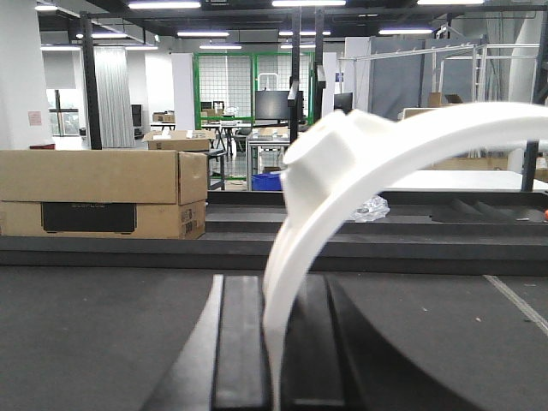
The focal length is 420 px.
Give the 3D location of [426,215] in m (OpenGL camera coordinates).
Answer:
(0.669, -0.104, -1.854)

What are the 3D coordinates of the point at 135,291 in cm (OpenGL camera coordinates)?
(-31.3, -22.8, -96.8)

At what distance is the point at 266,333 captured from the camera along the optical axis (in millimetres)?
85

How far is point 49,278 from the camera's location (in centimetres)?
104.5

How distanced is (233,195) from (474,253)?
117.2cm

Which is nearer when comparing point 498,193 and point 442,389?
point 442,389

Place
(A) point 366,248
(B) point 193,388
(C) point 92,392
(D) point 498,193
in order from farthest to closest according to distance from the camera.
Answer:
(D) point 498,193 → (A) point 366,248 → (C) point 92,392 → (B) point 193,388

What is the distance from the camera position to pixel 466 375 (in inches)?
25.87

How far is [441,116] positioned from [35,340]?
89.1 centimetres

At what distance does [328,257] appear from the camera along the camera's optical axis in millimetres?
1033

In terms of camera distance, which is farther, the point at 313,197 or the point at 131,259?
the point at 131,259

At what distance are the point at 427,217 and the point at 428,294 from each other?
3.158 ft

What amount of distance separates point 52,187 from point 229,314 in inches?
44.89

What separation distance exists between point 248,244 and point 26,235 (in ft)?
1.93

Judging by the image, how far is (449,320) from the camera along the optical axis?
0.82m

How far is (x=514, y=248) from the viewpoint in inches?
38.47

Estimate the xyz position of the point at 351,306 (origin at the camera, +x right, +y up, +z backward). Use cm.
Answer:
(1.7, -2.6, -9.5)

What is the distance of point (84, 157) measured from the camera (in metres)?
1.06

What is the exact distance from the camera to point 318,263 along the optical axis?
3.394 feet

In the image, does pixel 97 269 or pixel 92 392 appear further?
pixel 97 269

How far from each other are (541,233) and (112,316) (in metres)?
1.28

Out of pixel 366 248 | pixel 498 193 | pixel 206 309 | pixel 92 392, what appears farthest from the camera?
pixel 498 193

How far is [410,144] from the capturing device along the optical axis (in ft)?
0.25
